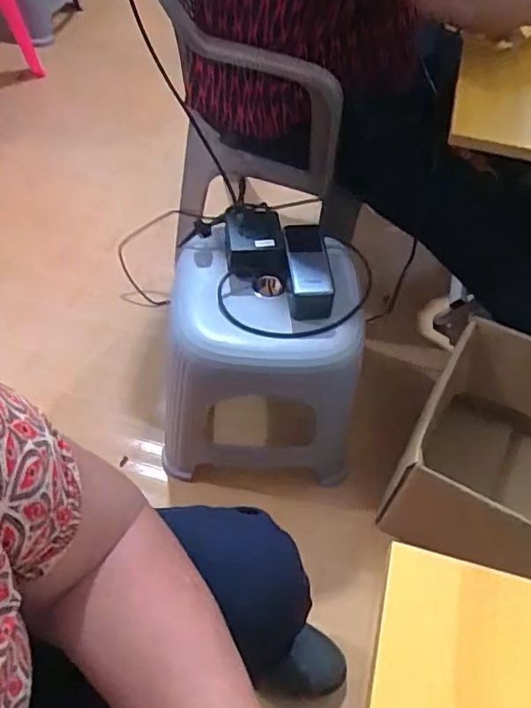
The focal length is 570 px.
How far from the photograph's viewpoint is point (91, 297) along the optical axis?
3.330ft

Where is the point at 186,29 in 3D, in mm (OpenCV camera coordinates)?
(-93, -381, 666)

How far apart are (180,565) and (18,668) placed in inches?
3.84

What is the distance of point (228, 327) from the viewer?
2.286ft

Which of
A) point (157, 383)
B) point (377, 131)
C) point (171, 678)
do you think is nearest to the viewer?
point (171, 678)

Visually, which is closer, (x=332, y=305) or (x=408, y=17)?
(x=332, y=305)

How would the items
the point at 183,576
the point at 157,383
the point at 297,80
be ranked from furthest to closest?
the point at 157,383 > the point at 297,80 > the point at 183,576

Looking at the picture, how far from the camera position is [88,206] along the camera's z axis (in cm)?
115.6

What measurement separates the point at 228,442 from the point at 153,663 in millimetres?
487

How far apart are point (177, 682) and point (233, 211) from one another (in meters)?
0.586

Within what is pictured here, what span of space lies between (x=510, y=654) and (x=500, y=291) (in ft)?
2.464

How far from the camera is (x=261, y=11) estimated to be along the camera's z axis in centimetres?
64.0

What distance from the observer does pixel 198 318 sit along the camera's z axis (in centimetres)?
72.1

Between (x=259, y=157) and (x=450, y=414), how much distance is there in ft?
1.711

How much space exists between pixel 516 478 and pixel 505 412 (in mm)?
115

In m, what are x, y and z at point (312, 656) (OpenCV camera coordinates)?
(0.059, 0.379, 0.711)

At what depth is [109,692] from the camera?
0.298m

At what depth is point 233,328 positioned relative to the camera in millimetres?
693

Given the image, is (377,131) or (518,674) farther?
(377,131)

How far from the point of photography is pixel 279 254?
712mm

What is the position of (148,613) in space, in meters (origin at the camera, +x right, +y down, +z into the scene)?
(-0.062, 0.138, 0.302)

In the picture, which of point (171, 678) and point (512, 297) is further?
point (512, 297)

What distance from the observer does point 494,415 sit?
93.0 cm
